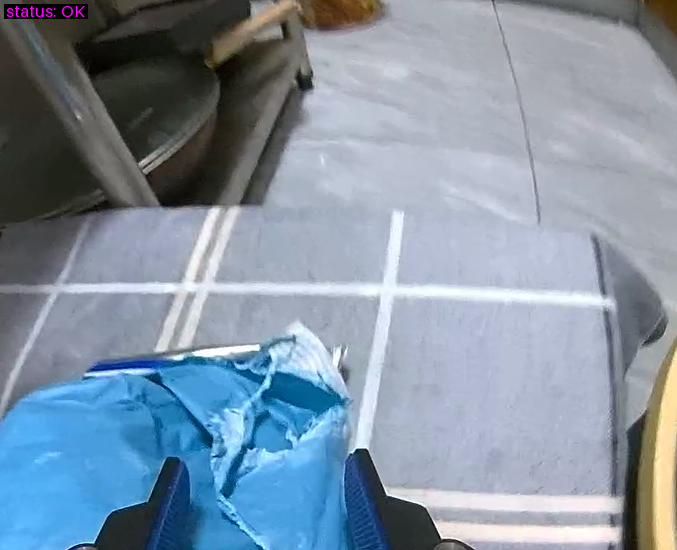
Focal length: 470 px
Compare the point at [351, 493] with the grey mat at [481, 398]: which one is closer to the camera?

The point at [351, 493]

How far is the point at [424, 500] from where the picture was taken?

19.9 centimetres

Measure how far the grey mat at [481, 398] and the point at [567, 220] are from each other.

46.8 centimetres

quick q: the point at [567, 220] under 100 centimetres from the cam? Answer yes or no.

Yes

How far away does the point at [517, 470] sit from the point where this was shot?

20.1 centimetres

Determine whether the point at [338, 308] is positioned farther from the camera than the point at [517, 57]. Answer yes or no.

No

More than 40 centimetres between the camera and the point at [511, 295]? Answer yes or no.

No

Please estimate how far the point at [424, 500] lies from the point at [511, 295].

12.6 centimetres

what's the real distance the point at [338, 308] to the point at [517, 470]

13.4 centimetres

